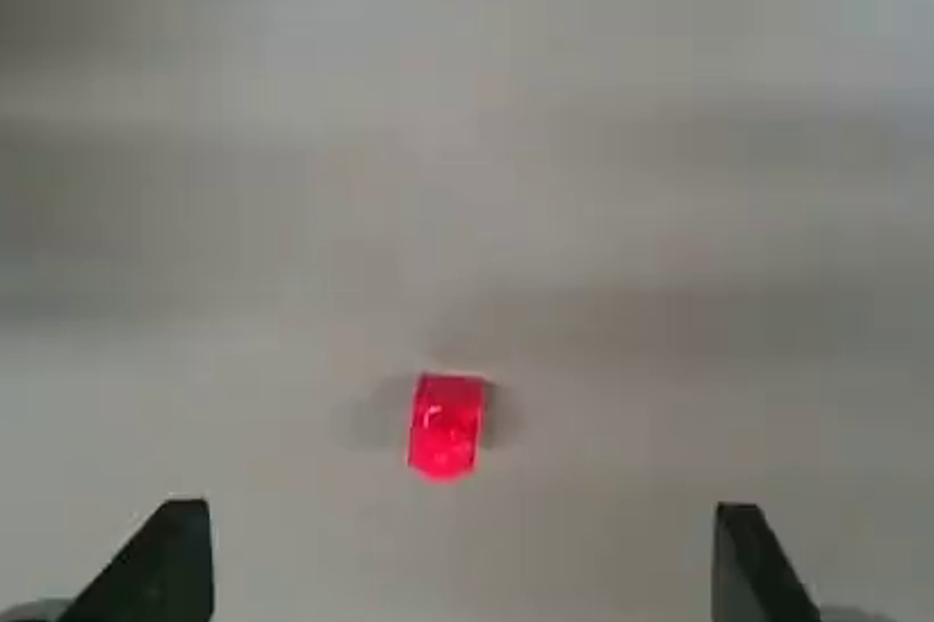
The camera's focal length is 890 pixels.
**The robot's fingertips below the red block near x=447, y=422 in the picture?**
yes

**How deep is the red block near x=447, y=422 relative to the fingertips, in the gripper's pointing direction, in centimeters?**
23.5

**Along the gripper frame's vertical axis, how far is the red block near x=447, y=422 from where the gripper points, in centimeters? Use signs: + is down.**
6.6

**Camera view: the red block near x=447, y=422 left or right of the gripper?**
left

